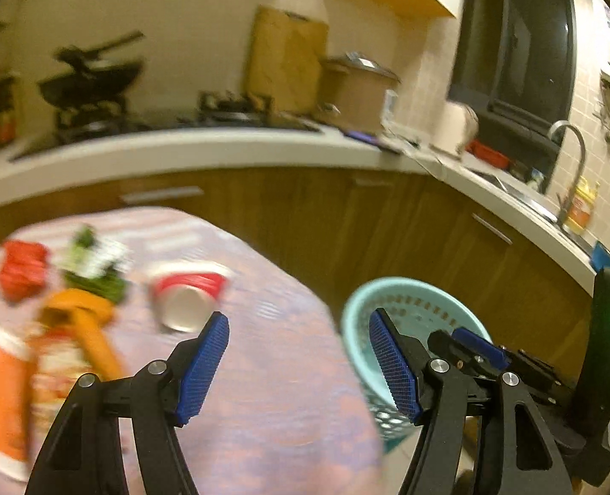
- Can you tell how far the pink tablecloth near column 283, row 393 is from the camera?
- It's roughly 7.6 inches from the lens.
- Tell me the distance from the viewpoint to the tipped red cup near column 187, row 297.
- 8.2 inches or so.
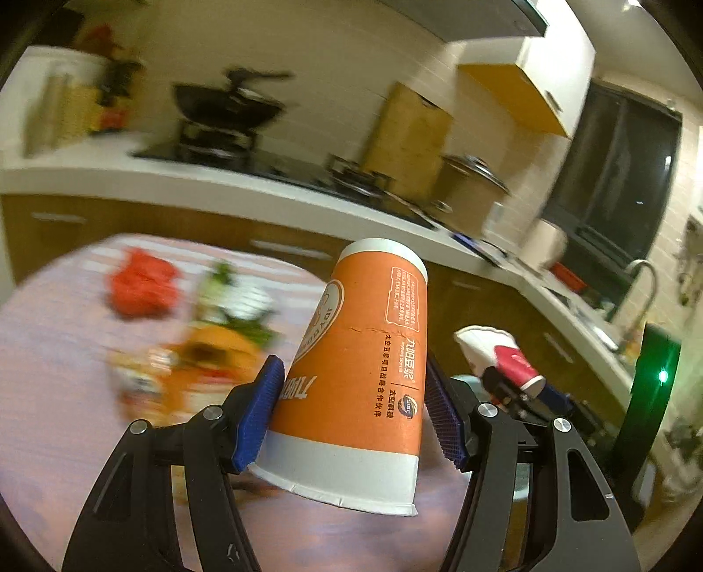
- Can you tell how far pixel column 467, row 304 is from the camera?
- It's roughly 30.8 inches from the lens.
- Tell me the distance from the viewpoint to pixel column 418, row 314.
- 4.5 inches or so.
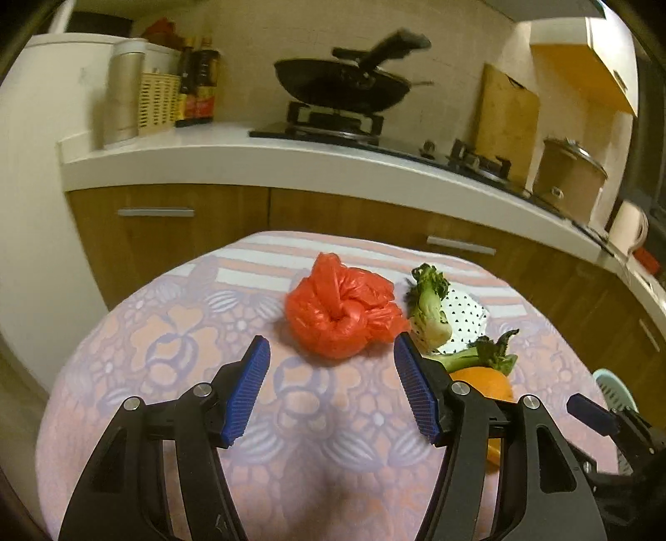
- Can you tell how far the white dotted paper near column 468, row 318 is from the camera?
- It's roughly 8.9 inches from the lens.
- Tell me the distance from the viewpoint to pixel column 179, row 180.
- 11.0 inches or so.
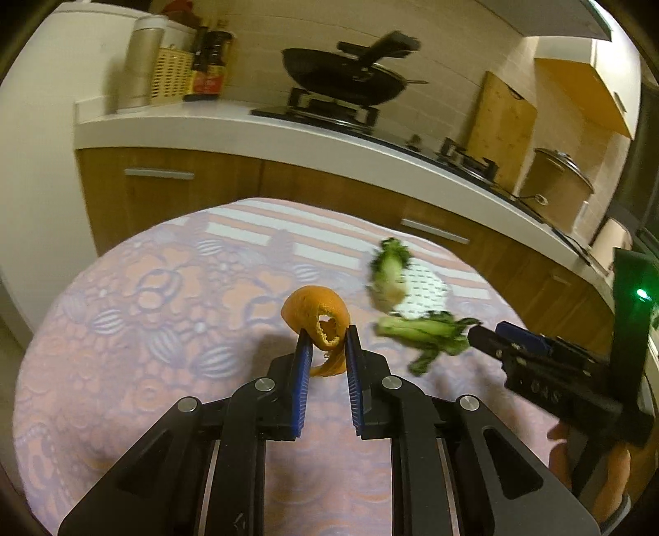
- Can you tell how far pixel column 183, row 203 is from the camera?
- It's roughly 14.1 inches from the lens.
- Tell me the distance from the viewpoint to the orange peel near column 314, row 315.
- 4.5 inches or so.
